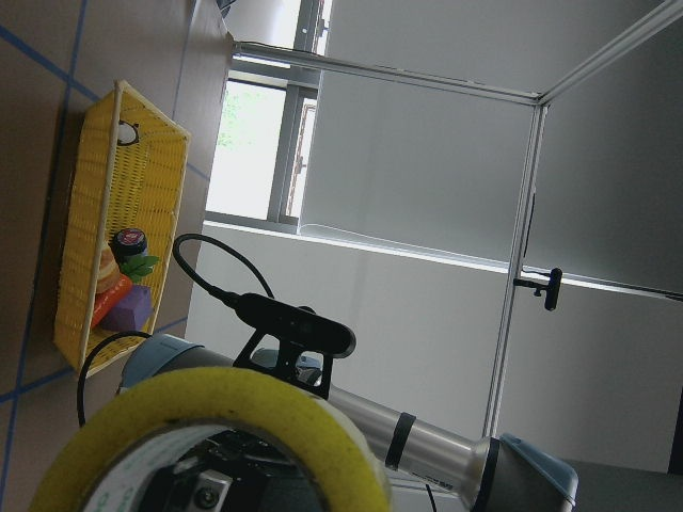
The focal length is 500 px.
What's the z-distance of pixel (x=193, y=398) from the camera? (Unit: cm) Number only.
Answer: 17.0
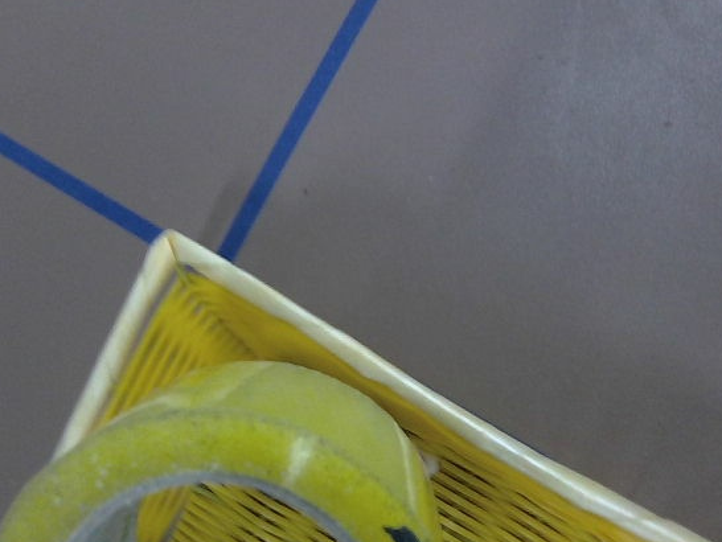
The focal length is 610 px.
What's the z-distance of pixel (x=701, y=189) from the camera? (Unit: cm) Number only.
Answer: 28.6
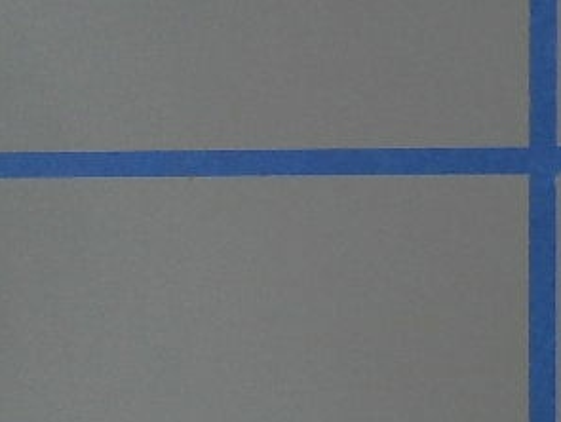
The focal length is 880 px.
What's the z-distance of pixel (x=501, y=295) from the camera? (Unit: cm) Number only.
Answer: 33.0
